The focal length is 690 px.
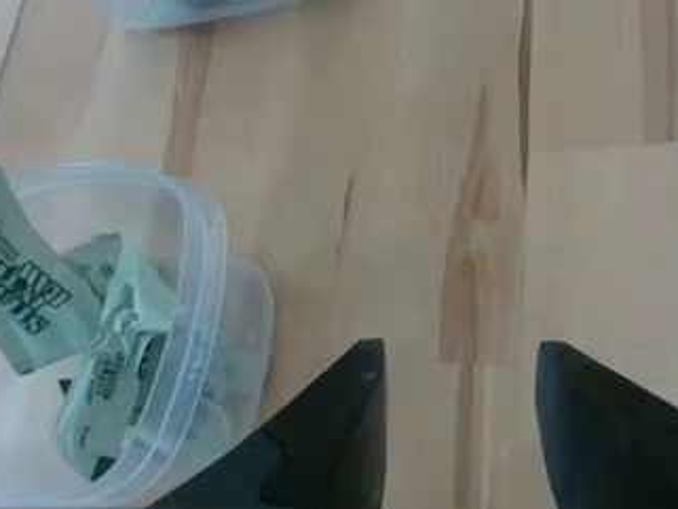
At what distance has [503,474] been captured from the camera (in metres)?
0.170

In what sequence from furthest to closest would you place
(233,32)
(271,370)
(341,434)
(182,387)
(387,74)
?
(233,32), (387,74), (271,370), (182,387), (341,434)

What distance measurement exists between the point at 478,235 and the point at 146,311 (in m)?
0.093

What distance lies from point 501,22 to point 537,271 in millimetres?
86

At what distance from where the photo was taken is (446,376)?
185 millimetres

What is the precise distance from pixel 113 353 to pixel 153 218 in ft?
0.208

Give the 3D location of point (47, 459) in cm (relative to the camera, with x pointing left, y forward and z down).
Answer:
(9.3, 22.9, 6.6)

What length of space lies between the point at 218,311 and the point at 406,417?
0.060 metres

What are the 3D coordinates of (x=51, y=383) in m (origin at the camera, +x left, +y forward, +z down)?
(0.096, 0.239, 0.043)

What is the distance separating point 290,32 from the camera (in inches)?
9.90

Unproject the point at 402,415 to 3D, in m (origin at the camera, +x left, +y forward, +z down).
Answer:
(-0.018, 0.186, 0.044)

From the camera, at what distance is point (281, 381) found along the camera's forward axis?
0.669 feet

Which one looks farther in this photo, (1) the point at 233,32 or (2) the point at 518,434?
(1) the point at 233,32

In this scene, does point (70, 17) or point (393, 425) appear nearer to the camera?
point (393, 425)

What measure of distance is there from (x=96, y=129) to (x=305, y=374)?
0.138m

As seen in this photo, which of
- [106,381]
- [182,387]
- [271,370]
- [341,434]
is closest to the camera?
[341,434]

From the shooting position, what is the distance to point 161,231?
0.233m

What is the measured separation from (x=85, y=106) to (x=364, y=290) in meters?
0.150

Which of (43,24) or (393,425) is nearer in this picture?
(393,425)

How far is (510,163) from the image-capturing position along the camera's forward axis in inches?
7.84

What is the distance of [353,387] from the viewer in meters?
0.087

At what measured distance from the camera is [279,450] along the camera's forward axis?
2.76 inches

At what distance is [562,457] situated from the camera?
9.0cm
